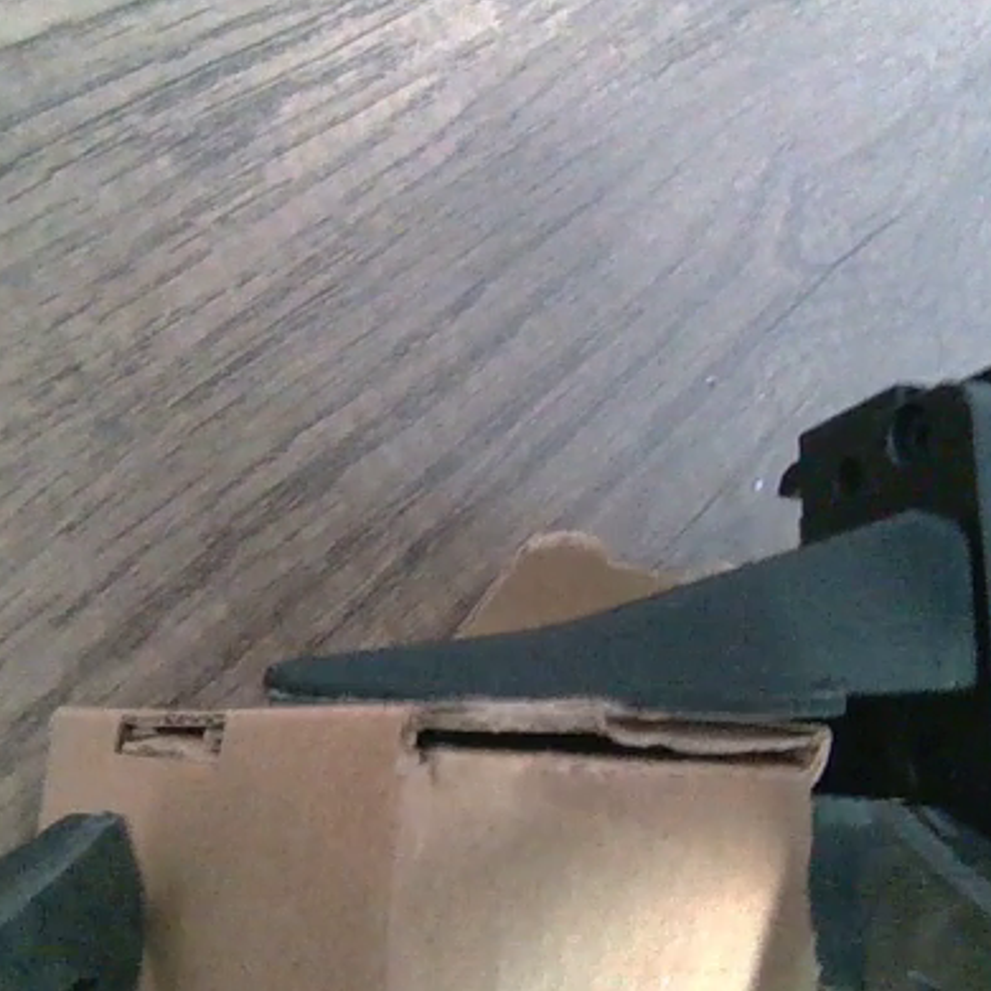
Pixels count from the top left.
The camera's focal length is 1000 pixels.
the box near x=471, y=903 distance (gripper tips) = 1.5 cm
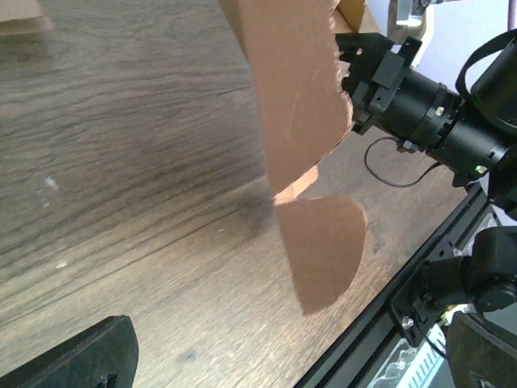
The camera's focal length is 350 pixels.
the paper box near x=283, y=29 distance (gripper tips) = 10.4 cm
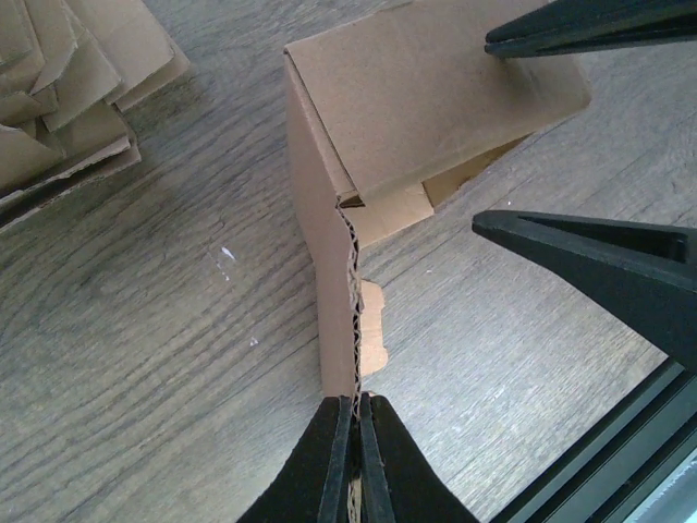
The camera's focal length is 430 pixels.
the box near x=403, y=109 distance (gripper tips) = 8.9 cm
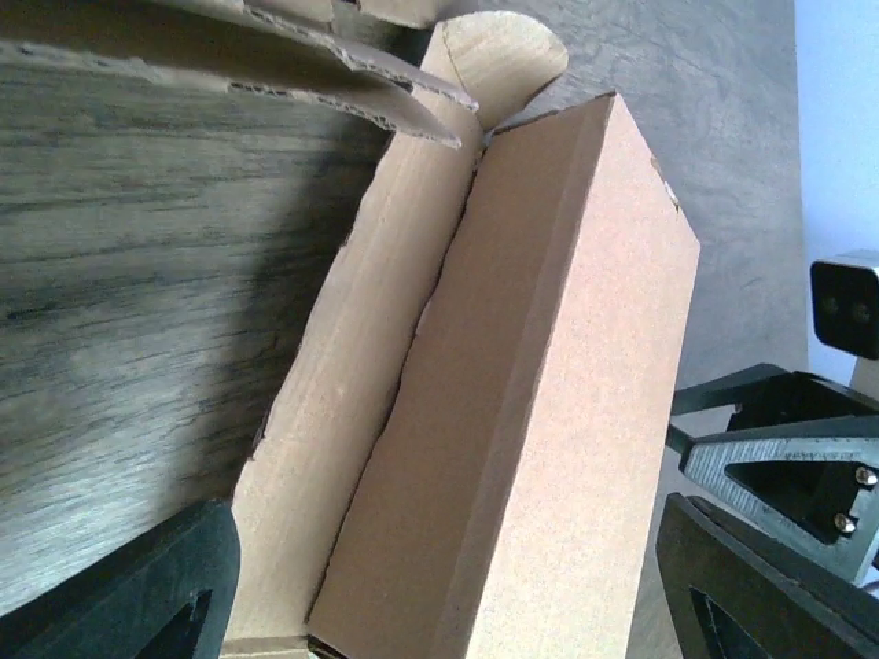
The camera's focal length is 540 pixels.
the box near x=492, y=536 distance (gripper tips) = 3.6 cm
